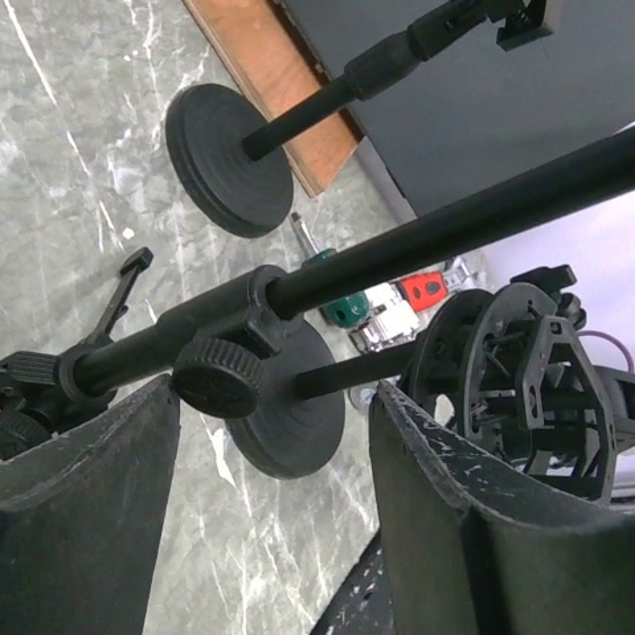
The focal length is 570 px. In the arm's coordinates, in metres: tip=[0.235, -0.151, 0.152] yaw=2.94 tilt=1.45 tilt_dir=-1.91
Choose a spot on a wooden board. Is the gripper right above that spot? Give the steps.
Wooden board: pixel (250, 39)
Where the gripper would land: (19, 474)
Gap right in the image ~ 0.087 m
Gap up in the image ~ 0.355 m
Image right, in the arm's axes = (cos(yaw), sin(yaw)) = (cos(2.94), sin(2.94)) = (-0.980, 0.200)
Image up, in the arm's axes = (-sin(yaw), cos(yaw)) = (-0.200, -0.980)
Move = gap right * image right + gap up * image up = 0.087 * (-0.980, 0.200) + 0.355 * (-0.200, -0.980) = (-0.156, -0.331) m
Goal = tip + move = (0.235, -0.151) + (-0.156, -0.331) = (0.079, -0.482) m
Distance to move = sqrt((-0.156)**2 + (-0.331)**2) = 0.366 m
Lined up (within 0.02 m)? 0.366 >= 0.02, so no
